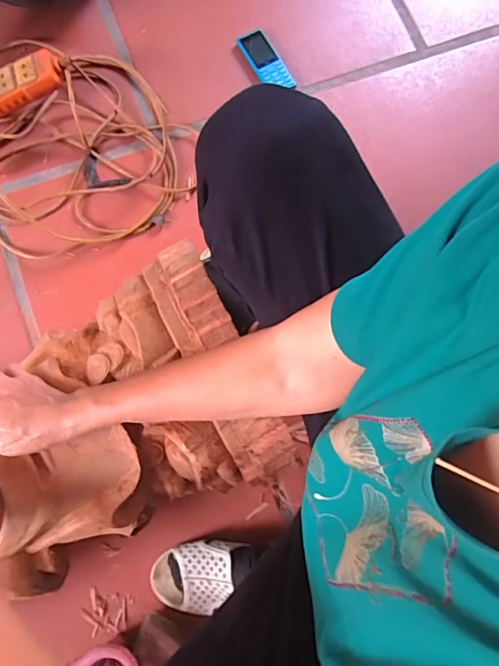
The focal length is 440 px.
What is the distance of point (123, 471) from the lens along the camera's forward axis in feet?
1.561

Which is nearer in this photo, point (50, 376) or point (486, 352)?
point (486, 352)

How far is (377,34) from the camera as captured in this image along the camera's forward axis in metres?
0.787

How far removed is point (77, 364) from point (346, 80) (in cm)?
67.2

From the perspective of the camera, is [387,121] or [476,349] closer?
[476,349]

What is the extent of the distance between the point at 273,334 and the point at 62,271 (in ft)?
1.417

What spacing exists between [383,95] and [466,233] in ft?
2.246

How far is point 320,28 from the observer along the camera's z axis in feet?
2.516

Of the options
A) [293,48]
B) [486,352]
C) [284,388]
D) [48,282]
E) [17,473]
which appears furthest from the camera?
[293,48]

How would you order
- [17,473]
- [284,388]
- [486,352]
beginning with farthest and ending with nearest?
[17,473]
[284,388]
[486,352]

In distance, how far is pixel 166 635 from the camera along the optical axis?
613mm

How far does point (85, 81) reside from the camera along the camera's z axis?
0.667 metres

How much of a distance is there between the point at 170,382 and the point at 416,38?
811 mm

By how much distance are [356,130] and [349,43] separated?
177mm

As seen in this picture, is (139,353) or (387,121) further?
(387,121)

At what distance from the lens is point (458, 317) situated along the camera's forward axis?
0.242 metres

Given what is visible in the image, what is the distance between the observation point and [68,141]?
670mm

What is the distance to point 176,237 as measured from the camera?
2.302 feet

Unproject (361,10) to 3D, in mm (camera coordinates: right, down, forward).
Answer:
(209, -610, 786)

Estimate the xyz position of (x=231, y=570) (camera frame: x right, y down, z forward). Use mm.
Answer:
(-28, 296, 615)

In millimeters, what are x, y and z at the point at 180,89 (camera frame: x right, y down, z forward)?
(-118, -413, 693)

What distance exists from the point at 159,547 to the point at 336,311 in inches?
20.04

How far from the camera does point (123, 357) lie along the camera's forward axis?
48.0cm
